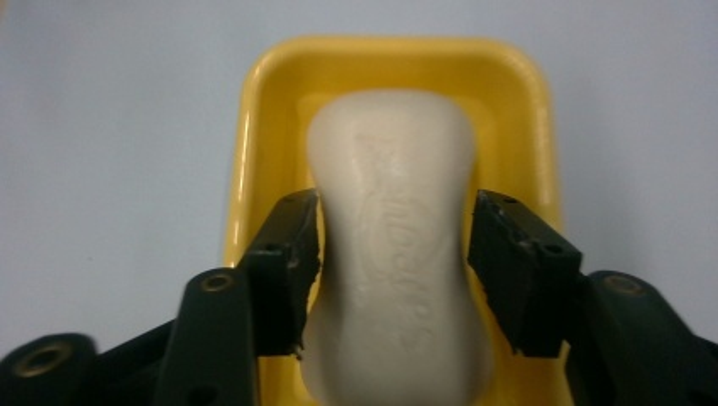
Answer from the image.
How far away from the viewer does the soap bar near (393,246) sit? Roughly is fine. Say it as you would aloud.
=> Seventy-eight millimetres.
